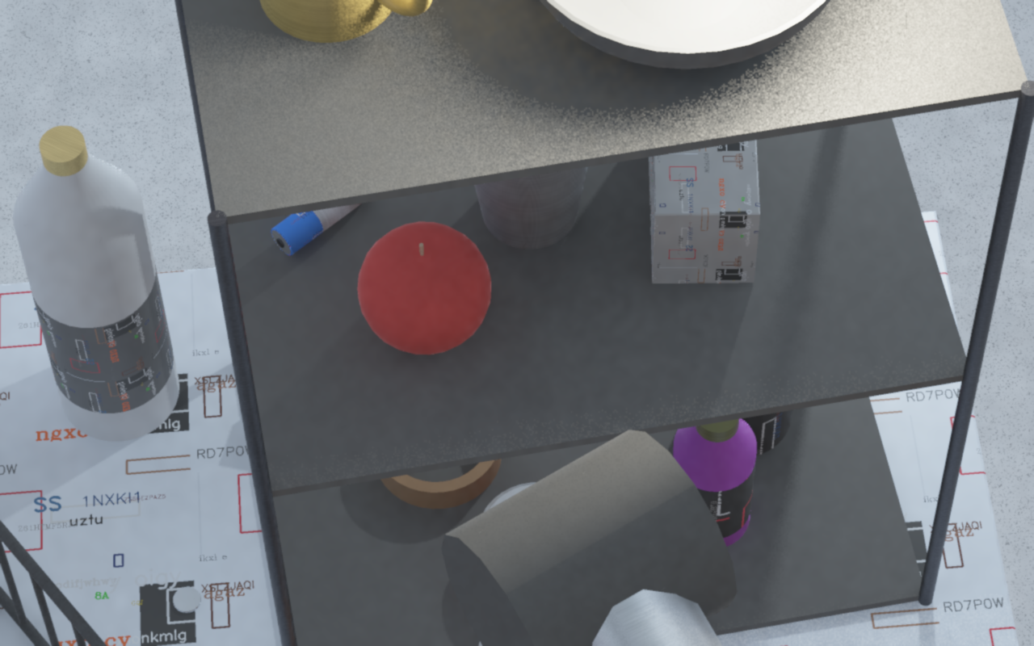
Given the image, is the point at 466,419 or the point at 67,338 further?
the point at 67,338

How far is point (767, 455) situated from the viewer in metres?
2.261

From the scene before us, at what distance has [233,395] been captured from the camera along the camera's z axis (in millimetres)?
2304

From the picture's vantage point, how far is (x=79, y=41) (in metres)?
3.396

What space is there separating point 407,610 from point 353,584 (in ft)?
0.144

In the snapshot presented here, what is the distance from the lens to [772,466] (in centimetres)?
225.6

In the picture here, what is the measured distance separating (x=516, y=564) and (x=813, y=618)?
741 mm

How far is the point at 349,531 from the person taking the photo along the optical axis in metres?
2.232

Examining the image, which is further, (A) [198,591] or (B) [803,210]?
(A) [198,591]

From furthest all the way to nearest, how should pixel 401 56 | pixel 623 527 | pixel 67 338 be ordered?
1. pixel 67 338
2. pixel 401 56
3. pixel 623 527

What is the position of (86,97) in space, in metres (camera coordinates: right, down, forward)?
(-0.463, -0.243, 3.356)

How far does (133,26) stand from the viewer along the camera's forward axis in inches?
134.12

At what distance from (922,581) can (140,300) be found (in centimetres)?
57.9

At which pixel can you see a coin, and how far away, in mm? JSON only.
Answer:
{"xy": [187, 599], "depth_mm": 2211}

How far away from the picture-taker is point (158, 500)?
225.7cm

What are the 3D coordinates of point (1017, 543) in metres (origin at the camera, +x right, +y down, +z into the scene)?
(0.489, 0.216, 3.045)

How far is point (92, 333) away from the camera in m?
2.159

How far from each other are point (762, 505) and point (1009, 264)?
1.055 m
